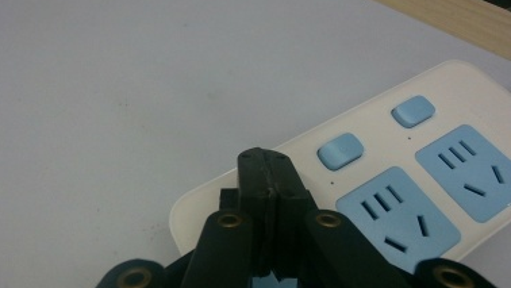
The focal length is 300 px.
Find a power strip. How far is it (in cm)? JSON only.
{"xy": [407, 164], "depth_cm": 11.7}
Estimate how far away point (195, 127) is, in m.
0.159
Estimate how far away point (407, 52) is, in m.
0.187
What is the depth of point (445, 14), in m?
0.234
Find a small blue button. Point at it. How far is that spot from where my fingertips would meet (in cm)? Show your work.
Where the fingertips would meet: at (257, 175), depth ≈ 11.2 cm
Small blue button: at (341, 150), depth ≈ 11.7 cm
Forward = object depth - fingertip depth = 11.7 - 11.2 = 0.5 cm
Right of the fingertips ≈ 3.4 cm
Down from the fingertips ≈ -0.9 cm
Straight-line distance = √(forward² + right² + down²) = √(0.5² + 3.4² + (-0.9)²) = 3.6 cm
